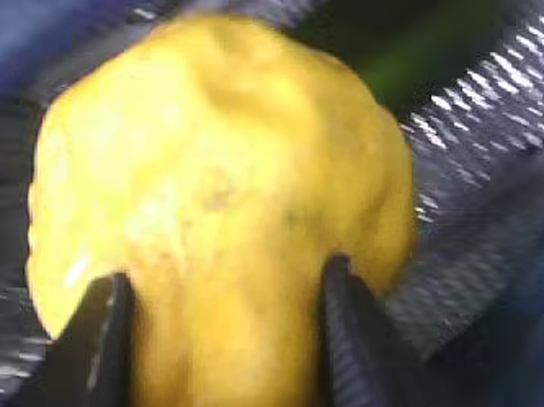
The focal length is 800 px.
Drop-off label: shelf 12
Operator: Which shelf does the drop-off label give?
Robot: The label gives shelf 12.
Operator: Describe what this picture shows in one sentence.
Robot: A lumpy, shiny yellow object fills much of the view between two dark gripper fingers, with black textured material and dark green and blue areas behind it.
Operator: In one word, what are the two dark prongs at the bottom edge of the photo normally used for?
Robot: Gripping
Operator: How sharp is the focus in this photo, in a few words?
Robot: Blurry and soft
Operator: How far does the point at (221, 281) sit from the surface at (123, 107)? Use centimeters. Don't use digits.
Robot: Three centimetres
